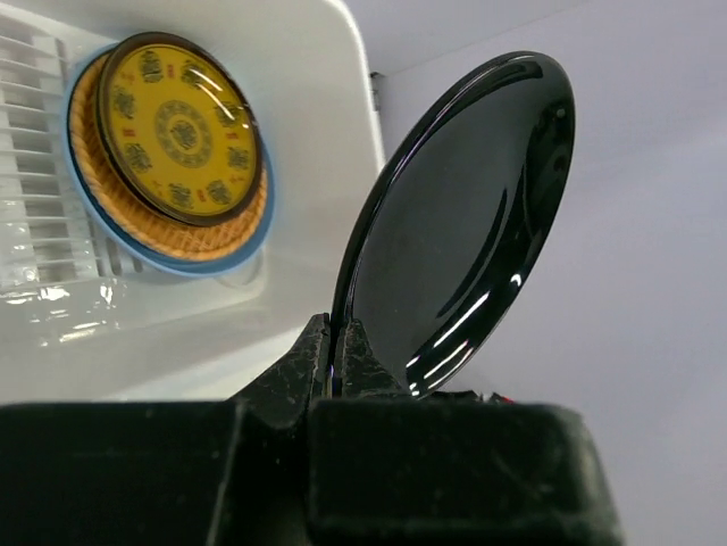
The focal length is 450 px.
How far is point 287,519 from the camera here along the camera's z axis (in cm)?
6.6

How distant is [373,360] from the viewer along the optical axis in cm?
10.4

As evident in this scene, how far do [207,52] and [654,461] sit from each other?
2.730 ft

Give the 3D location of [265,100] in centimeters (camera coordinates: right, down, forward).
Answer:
(-9.2, -18.0, 45.4)

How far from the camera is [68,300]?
0.312 meters

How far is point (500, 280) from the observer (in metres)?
0.246

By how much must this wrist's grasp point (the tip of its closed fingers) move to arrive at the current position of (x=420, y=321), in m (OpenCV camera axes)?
(0.038, 0.005, 0.071)

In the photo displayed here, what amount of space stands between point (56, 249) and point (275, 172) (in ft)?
0.726

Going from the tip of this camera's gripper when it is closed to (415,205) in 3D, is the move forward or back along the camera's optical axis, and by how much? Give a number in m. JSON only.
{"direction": "forward", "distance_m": 0.024}

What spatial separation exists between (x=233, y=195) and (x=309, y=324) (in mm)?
292

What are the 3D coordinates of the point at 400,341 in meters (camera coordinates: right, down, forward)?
(0.022, 0.031, 0.212)

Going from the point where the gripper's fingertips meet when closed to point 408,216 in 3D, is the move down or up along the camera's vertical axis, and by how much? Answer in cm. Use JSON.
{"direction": "up", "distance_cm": 4.0}

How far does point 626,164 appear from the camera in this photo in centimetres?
66.4

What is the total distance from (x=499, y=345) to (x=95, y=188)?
68.3 cm

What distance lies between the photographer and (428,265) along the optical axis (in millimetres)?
204

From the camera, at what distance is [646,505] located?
0.710 metres

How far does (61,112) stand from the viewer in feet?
0.972

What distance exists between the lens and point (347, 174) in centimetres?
43.0

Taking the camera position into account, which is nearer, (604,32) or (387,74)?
(604,32)

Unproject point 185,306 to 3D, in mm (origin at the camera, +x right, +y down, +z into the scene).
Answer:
(-151, 26, 396)

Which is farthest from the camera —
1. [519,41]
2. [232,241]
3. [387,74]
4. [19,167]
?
[387,74]

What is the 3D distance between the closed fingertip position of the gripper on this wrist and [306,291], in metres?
0.301

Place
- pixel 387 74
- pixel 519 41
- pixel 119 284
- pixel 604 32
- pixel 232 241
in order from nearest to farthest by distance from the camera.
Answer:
1. pixel 119 284
2. pixel 232 241
3. pixel 604 32
4. pixel 519 41
5. pixel 387 74

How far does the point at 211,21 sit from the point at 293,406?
38.5 centimetres

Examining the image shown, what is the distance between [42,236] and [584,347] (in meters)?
0.740

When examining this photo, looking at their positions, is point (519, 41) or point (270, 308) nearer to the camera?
point (270, 308)
